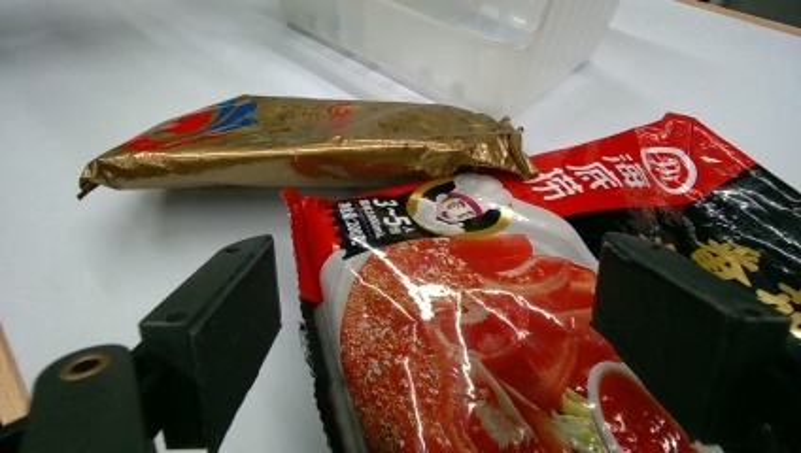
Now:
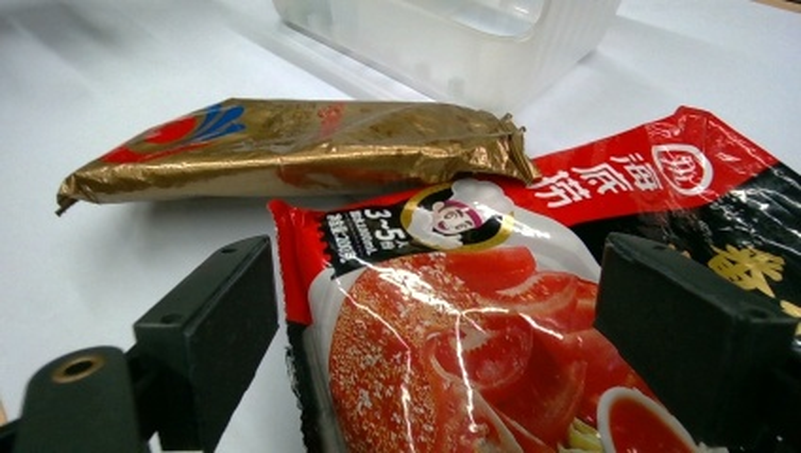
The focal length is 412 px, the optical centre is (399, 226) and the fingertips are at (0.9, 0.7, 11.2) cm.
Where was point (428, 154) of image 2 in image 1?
[434, 148]
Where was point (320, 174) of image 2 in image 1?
[331, 165]
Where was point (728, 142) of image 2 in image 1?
[711, 146]
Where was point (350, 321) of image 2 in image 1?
[360, 298]
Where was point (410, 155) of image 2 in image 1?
[417, 149]
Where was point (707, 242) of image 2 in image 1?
[691, 236]
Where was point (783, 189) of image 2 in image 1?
[760, 189]
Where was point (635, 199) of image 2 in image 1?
[625, 194]
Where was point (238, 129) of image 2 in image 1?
[252, 122]
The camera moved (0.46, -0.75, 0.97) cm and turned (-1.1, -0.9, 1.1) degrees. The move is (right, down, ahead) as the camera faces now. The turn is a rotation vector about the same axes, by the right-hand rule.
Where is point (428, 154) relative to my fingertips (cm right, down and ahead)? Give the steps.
Match in image 1: (434, 148)
Lens distortion: small
Corrected for the turn = (434, 148) rotated by (1.1, 0.9, -1.1) degrees = (439, 139)
Disparity in y = 139 − 154 = -15 px
Pixels from centre = 139 − 226 = -87 px
Depth = (focal length × move down − pixels from centre × move ahead) / disparity = (412 × (-0.75) − (-87) × 0.97) / (-15) = (-309 − (-84.39)) / (-15) = -224.61 / (-15) = 15.0 cm
Right of the camera = (x − centre x) × depth / focal length = (428 − 399) × 15.0 / 412 = 1.1 cm
Down from the camera = (y − centre y) × depth / focal length = (154 − 226) × 15.0 / 412 = -2.6 cm
From the fingertips = (right, down, depth) − fingertips = (1.1, -2.6, 15.0) − (0.9, 0.7, 11.2) = (0.2, -3.3, 3.8) cm
Between the fingers? no
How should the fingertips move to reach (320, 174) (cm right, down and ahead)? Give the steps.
Match in image 1: (331, 165)
Lens distortion: small
Corrected for the turn = (331, 165) rotated by (1.1, 0.9, -1.1) degrees = (336, 158)
Disparity in x = 336 − 320 = 16 px
Pixels from centre = 336 − 399 = -63 px
Depth = (focal length × move right − pixels from centre × move ahead) / disparity = (412 × 0.46 − (-63) × 0.97) / 16 = (189.52 − (-61.11)) / 16 = 250.63 / 16 = 15.7 cm
Right of the camera = (x − centre x) × depth / focal length = (320 − 399) × 15.7 / 412 = -3.0 cm
Down from the camera = (y − centre y) × depth / focal length = (174 − 226) × 15.7 / 412 = -2.0 cm
From the fingertips = (right, down, depth) − fingertips = (-3.0, -2.0, 15.7) − (0.9, 0.7, 11.2) = (-3.9, -2.7, 4.5) cm
Between the fingers? no
